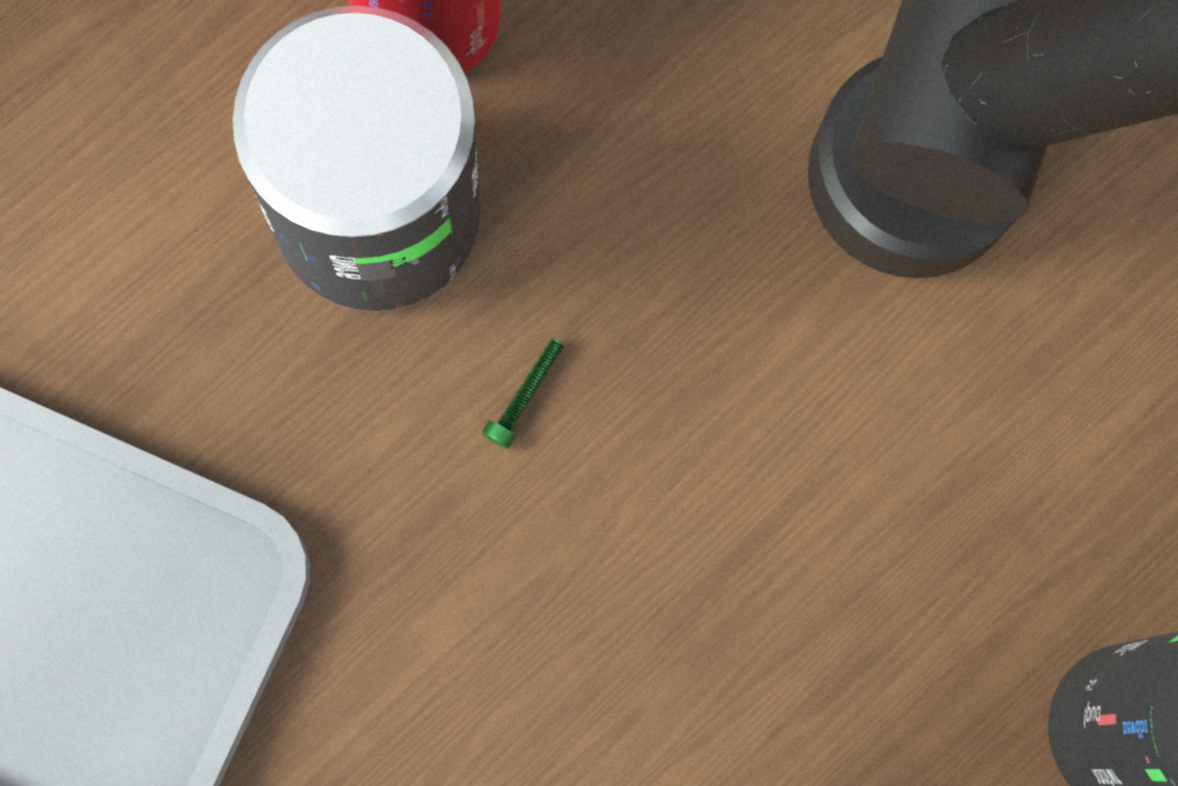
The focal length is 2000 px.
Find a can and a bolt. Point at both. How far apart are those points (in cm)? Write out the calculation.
Can: at (362, 156), depth ≈ 61.0 cm
Bolt: at (522, 397), depth ≈ 70.1 cm
Offset in the image plane ≈ 8.7 cm
Depth offset = 70.1 − 61.0 = 9.1 cm
Straight-line distance = √(offset in the image plane² + depth offset²) = √(8.7² + 9.1²) = 12.6 cm
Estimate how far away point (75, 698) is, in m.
0.682
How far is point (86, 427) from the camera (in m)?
0.687
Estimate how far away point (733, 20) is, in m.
0.738
